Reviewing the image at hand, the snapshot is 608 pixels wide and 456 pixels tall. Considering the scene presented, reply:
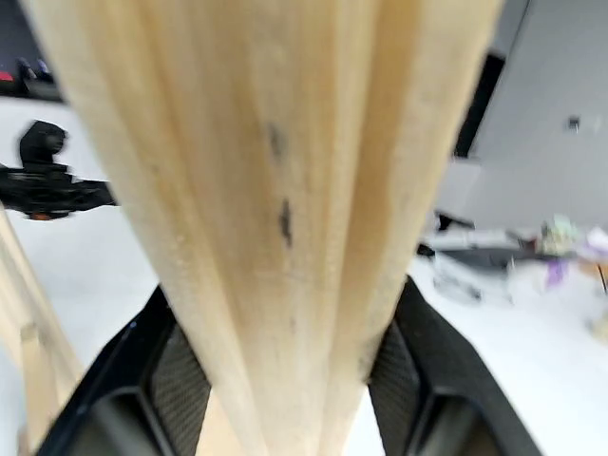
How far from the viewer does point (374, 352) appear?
0.068m

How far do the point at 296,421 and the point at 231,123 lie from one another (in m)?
0.080

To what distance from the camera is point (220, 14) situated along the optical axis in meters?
0.035

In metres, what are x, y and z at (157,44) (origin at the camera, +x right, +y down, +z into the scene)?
(-0.018, -0.026, 0.038)

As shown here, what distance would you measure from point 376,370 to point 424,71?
0.064m

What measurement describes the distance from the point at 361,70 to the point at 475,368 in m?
0.055

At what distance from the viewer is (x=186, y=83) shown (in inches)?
1.57

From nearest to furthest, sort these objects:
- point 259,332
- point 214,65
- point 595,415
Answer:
point 214,65 < point 259,332 < point 595,415

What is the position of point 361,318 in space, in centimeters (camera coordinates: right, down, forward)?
(1.4, 1.5, 6.0)

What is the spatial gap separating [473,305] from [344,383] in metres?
0.689

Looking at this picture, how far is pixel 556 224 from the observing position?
0.885 m

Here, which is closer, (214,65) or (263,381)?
(214,65)

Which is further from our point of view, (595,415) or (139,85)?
(595,415)

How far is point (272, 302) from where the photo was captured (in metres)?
0.057

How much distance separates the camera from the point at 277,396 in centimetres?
7.4

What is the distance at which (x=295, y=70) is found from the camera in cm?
3.8

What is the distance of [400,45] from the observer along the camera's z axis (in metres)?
0.038

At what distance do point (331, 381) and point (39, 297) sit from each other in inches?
12.22

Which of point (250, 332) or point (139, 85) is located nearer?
point (139, 85)

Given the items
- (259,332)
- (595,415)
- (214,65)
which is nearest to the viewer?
(214,65)

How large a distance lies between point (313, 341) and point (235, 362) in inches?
0.78

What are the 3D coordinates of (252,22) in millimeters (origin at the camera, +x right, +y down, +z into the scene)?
(-5, -27, 35)

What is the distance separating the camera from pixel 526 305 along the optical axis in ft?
2.217
